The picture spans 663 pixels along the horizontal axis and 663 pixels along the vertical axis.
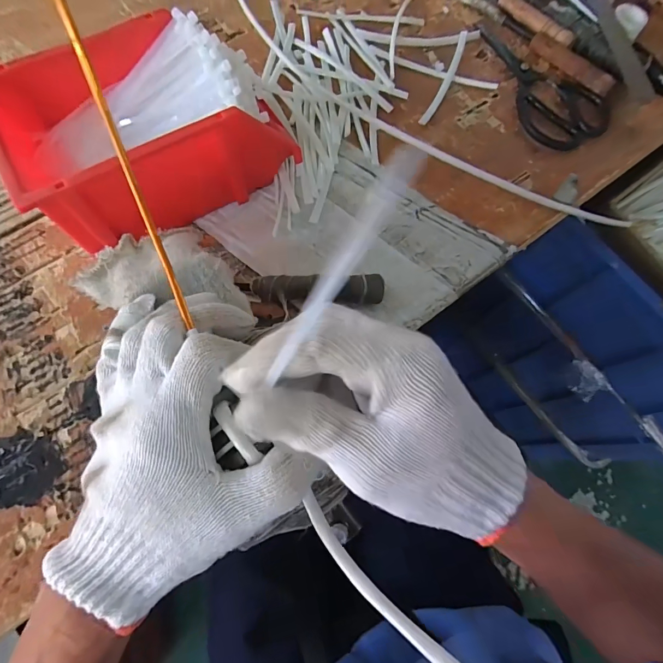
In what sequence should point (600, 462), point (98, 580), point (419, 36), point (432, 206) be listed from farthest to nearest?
point (600, 462)
point (419, 36)
point (432, 206)
point (98, 580)

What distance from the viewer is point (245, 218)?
426 millimetres

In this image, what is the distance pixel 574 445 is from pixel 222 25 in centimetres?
108.2

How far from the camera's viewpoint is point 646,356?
0.61m

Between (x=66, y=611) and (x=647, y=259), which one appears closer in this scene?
(x=66, y=611)

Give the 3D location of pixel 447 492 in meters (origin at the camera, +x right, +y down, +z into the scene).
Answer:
(0.051, 0.070, 0.171)

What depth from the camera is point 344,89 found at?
1.659ft

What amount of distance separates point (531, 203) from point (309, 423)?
16.86 inches

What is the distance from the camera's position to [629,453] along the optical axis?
80.8cm

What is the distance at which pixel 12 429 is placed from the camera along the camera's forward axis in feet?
1.16

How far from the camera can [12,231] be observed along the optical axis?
1.391 feet

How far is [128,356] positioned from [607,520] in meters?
1.47

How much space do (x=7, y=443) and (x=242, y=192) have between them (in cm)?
32.8

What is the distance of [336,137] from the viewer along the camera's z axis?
468 millimetres

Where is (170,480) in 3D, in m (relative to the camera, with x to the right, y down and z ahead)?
(-0.077, 0.071, 0.186)

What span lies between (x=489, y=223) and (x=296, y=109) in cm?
27.2

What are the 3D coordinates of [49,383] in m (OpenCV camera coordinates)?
(-0.268, 0.049, 0.371)

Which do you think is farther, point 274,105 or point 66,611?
point 274,105

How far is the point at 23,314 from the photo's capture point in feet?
1.28

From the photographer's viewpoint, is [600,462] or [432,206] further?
[600,462]

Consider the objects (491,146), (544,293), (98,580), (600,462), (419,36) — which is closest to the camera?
(98,580)

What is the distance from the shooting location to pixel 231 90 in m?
0.36

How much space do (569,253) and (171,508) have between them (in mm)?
659
